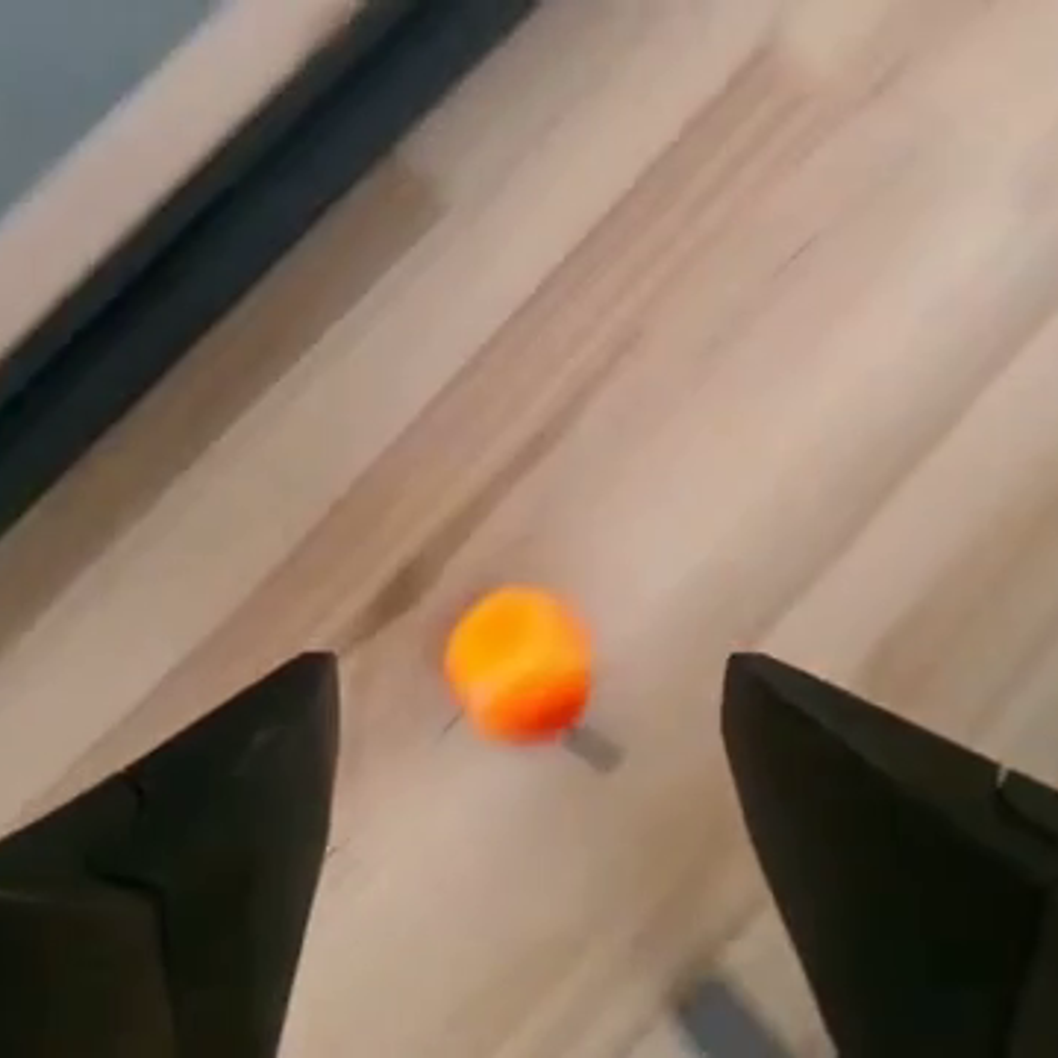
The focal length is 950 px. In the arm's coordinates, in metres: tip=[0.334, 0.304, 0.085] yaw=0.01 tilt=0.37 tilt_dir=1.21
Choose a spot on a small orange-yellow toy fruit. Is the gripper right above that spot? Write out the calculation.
Small orange-yellow toy fruit: pixel (518, 656)
Where the gripper would land: (446, 629)
Offset right in the image ≈ 0.012 m
Offset up in the image ≈ -0.004 m
Image right, in the arm's axes = (cos(yaw), sin(yaw)) = (cos(0.01), sin(0.01)) = (1.000, 0.010)
Image up, in the arm's axes = (-sin(yaw), cos(yaw)) = (-0.010, 1.000)
Move = offset right × image right + offset up × image up = 0.012 × (1.000, 0.010) + (-0.004) × (-0.010, 1.000) = (0.012, -0.004) m
Goal = tip + move = (0.334, 0.304) + (0.012, -0.004) = (0.346, 0.300) m
Length of the move = √(0.012² + (-0.004)²) = 0.013 m
Lined up (within 0.02 m)? 0.013 < 0.02, so yes
